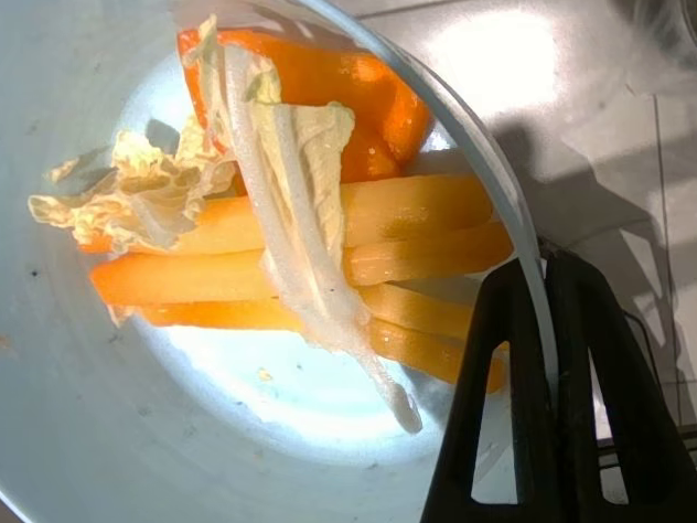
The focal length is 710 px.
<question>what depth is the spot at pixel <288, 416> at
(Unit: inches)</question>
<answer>That's 7.0 in.</answer>
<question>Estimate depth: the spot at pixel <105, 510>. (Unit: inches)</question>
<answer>6.3 in or so.</answer>
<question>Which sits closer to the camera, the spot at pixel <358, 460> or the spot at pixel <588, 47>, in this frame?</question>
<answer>The spot at pixel <358, 460>.</answer>
